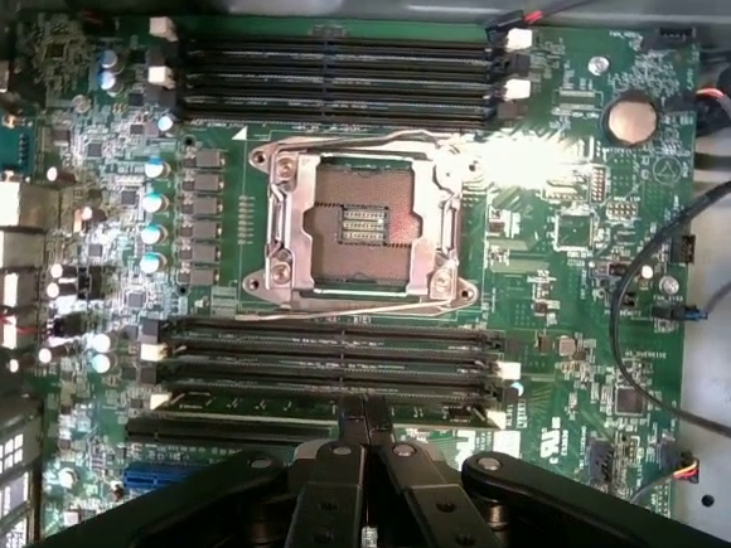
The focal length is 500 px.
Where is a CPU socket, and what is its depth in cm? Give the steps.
Pixel: (362, 229)
Edge pixels: (267, 222), (459, 222)
Span in pixels = 459 − 267 = 192 px
Physical span ≈ 8.2 cm
Distance = focal length × physical span / span in pixels = 500 × 8.2 / 192 = 21.4 cm
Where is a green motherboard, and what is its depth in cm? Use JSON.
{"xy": [564, 193], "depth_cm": 21.4}
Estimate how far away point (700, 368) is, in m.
0.219
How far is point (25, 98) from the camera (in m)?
0.209
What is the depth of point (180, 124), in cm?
22.0
